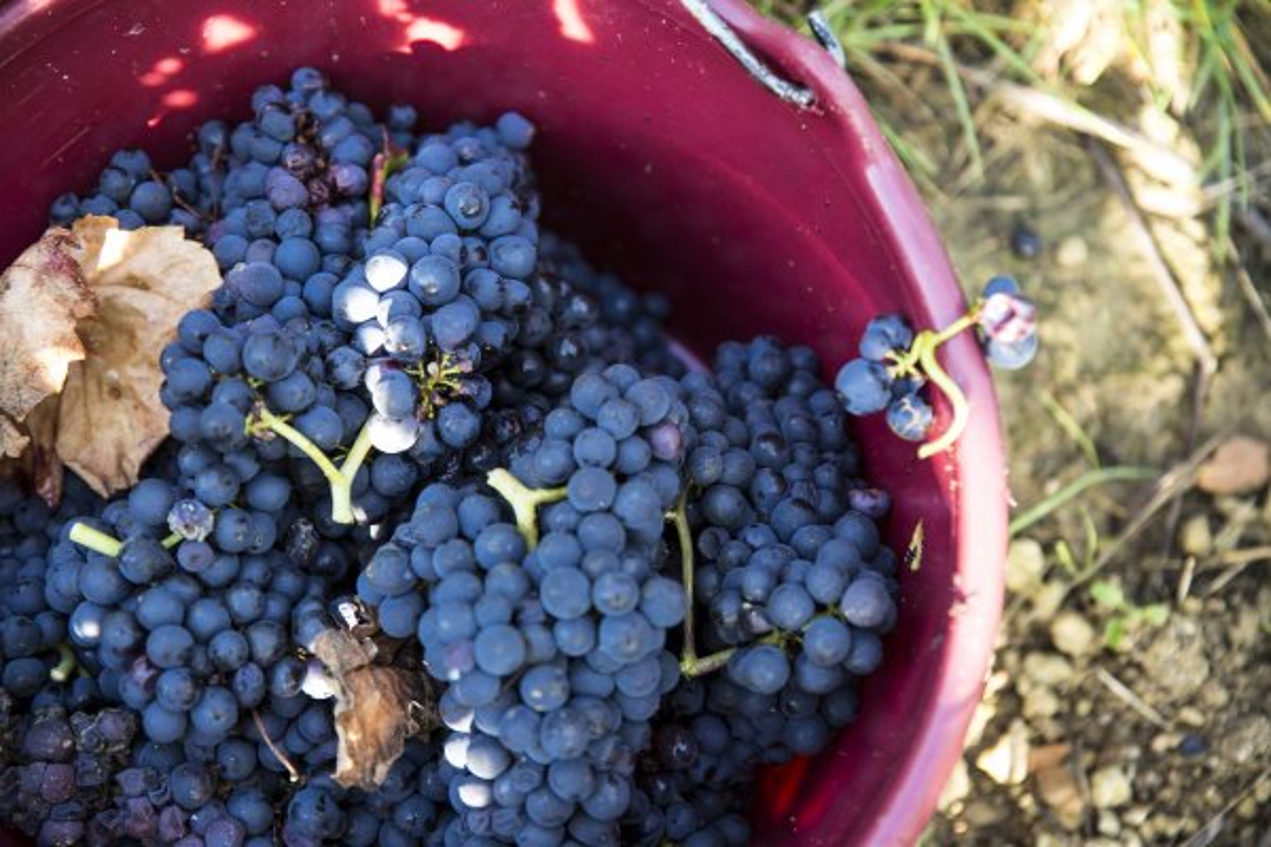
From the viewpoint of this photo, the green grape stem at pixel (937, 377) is 56.7 cm away.
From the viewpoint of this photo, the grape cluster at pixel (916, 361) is 58.1 cm away.
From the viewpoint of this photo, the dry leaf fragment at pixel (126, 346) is 63.8 cm away.
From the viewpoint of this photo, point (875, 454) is 63.2 cm away.
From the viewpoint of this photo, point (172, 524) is 57.5 cm away.
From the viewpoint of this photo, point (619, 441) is 57.3 cm away.
